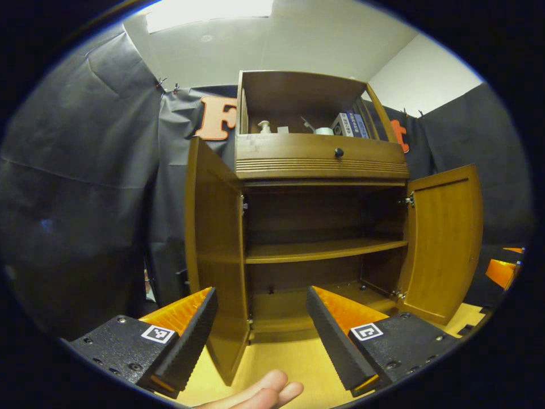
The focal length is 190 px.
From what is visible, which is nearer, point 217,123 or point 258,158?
point 258,158

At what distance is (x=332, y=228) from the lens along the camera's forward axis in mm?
783

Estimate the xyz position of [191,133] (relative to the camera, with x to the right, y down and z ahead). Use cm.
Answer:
(-40.4, -41.4, 79.0)

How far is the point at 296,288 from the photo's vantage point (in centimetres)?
78.5

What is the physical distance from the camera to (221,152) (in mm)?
847

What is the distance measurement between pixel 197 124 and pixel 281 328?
3.559ft

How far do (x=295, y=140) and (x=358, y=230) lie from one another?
568mm

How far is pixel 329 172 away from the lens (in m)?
0.467

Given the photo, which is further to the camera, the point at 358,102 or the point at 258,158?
the point at 358,102

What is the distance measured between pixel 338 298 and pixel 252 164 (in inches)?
16.07

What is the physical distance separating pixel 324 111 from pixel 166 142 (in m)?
0.812

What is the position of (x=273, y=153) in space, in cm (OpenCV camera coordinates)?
(0.5, -15.3, 46.6)

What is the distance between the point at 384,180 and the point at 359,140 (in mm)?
164

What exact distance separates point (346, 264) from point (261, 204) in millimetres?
539

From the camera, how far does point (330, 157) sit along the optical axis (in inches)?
18.71

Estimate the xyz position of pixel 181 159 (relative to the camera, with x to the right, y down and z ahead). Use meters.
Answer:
(-0.415, -0.236, 0.736)

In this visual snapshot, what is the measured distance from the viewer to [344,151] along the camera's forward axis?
48.3 centimetres

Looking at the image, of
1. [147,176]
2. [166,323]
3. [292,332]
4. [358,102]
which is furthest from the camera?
[358,102]

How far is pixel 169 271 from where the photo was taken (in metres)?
0.627

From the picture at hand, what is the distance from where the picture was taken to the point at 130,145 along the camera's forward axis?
0.481m

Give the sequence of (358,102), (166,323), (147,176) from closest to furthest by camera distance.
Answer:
(166,323)
(147,176)
(358,102)

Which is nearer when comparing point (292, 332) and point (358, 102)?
point (292, 332)

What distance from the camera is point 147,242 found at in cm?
57.3
